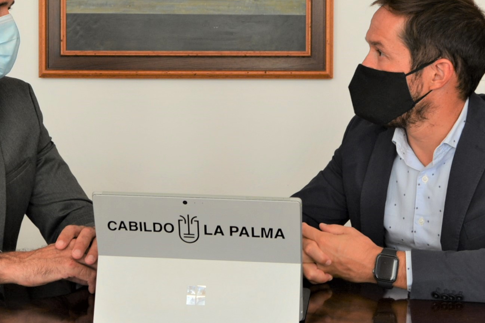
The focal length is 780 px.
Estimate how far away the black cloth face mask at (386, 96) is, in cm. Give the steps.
Edge pixels: (350, 93), (427, 94)
Real size ≈ 13.1 cm
Apparent size = √((427 - 350)² + (94 - 93)²) = 77 px
Depth = focal length · real size / apparent size = 780 · 13.1 / 77 = 132.7 cm
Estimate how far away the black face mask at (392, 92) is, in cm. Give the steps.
Edge pixels: (350, 94), (427, 94)
Real size ≈ 13.1 cm
Apparent size = 427 - 350 = 77 px
Depth = focal length · real size / apparent size = 780 · 13.1 / 77 = 132.7 cm
